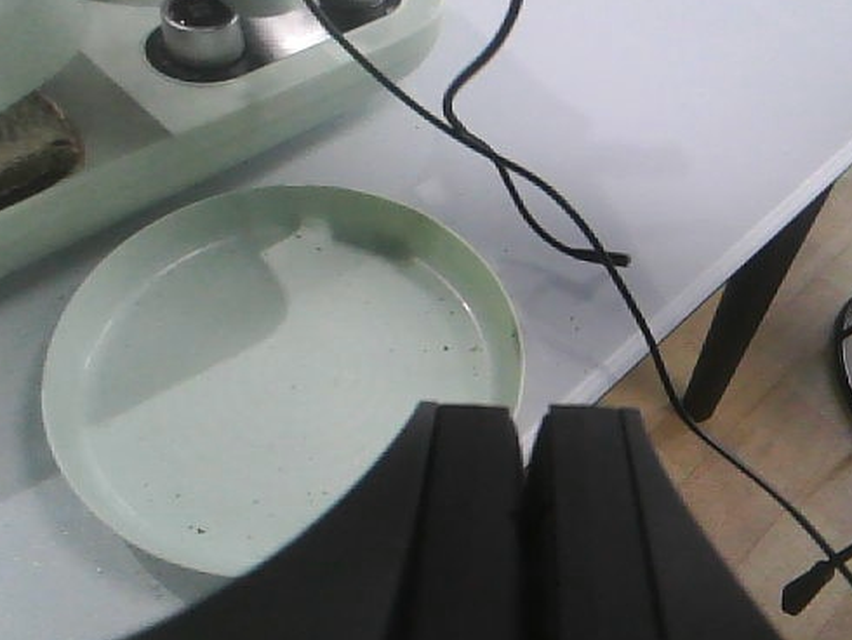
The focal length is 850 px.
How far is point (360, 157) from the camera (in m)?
0.452
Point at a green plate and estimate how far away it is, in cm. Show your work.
Location: (247, 350)
Endpoints: (66, 477), (460, 239)
Size in the image = sqrt((460 - 66)^2 + (477 - 239)^2) = 460 px
True size: about 18.5 cm
Depth = focal length * true size / size in the image = 850 * 18.5 / 460 = 34.2 cm
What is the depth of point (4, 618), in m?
0.288
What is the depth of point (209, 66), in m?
0.384
